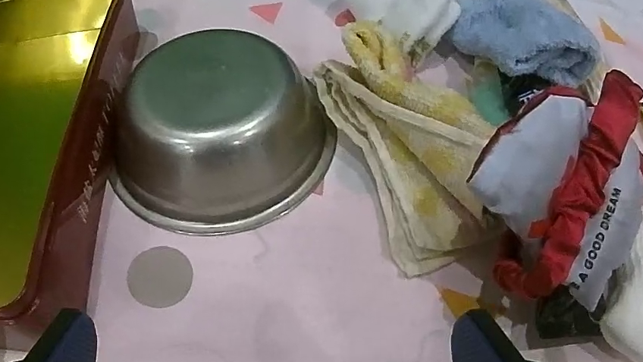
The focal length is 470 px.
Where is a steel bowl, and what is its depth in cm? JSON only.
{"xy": [224, 135], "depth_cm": 21.1}
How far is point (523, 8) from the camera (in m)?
0.241
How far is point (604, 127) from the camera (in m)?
0.162
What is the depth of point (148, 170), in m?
0.222
